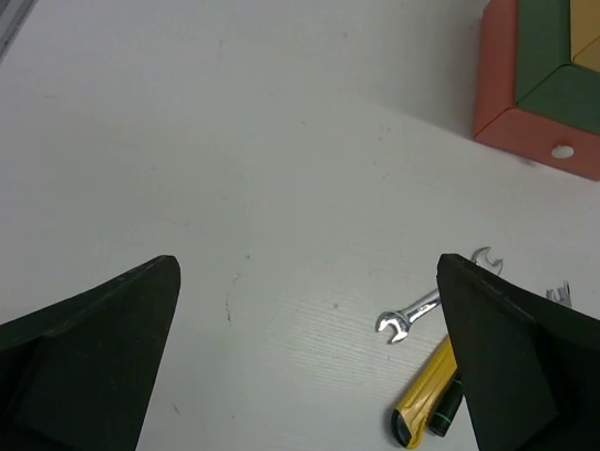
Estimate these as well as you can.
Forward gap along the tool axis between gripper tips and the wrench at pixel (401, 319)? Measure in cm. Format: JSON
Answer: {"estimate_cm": 9.8}
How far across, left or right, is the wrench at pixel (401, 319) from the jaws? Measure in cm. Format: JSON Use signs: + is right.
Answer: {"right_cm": 7.8}
